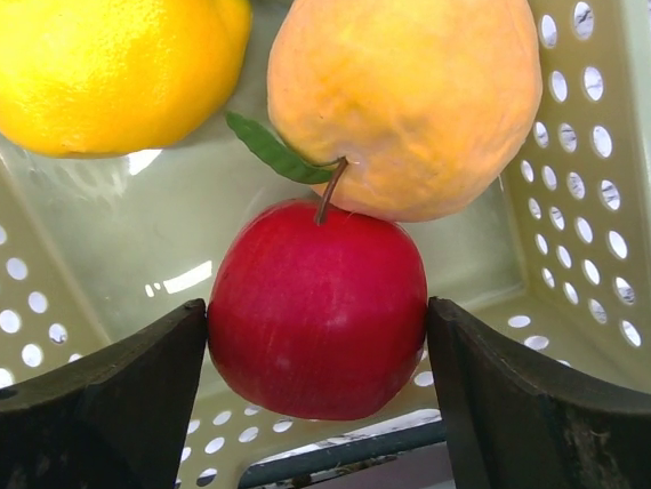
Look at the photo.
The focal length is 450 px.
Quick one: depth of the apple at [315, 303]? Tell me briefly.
The z-distance from the camera to the apple at [315, 303] is 119 mm.
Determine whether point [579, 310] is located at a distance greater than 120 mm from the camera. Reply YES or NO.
YES
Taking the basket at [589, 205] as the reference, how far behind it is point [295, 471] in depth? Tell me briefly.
The additional distance from the camera to point [295, 471], beyond the basket at [589, 205], is 105 mm.
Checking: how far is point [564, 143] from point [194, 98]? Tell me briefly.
Measured in 3D, the distance from point [564, 143] to point [194, 98] is 109 mm.
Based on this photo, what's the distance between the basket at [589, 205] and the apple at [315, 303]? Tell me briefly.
The distance from the basket at [589, 205] to the apple at [315, 303] is 85 mm.
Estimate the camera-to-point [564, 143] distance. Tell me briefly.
Point [564, 143] sits 130 mm from the camera.
